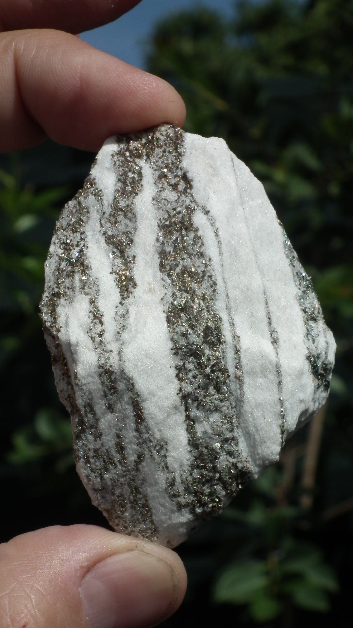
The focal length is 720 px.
The maximum extent of the green leaf @ column 241, row 582 is roughly 2 inches.
